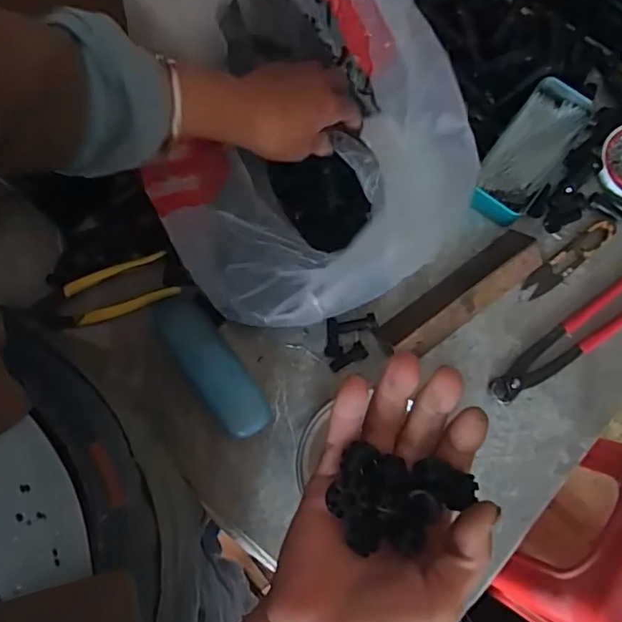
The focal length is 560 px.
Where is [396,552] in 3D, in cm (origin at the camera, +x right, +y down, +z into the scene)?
(4.2, 11.9, 27.3)

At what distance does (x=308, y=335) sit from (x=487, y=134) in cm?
30.0

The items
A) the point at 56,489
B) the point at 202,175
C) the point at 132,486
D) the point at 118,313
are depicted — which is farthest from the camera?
the point at 118,313

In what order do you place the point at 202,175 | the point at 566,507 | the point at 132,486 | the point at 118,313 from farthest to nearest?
the point at 566,507
the point at 118,313
the point at 202,175
the point at 132,486

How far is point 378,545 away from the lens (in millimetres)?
273

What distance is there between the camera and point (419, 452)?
28.6 cm

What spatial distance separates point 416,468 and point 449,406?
3.5 centimetres

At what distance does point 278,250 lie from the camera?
44.4 centimetres

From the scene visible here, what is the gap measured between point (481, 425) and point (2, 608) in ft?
0.696

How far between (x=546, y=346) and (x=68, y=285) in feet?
1.598

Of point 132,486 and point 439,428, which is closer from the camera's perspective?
point 439,428

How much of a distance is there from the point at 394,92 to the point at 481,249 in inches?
10.46

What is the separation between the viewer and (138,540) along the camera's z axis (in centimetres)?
32.1

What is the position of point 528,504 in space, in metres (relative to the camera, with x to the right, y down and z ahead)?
(0.213, 0.190, 0.549)

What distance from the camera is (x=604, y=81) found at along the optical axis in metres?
0.629

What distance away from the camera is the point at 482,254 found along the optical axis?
59.5 centimetres

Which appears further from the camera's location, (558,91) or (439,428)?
(558,91)

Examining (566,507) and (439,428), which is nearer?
(439,428)

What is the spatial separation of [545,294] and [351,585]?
429mm

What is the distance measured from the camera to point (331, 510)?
0.267m

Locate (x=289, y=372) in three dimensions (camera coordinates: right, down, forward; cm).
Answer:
(-2.2, 6.2, 56.0)

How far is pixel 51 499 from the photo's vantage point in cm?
24.1

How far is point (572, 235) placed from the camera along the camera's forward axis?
1.985 ft
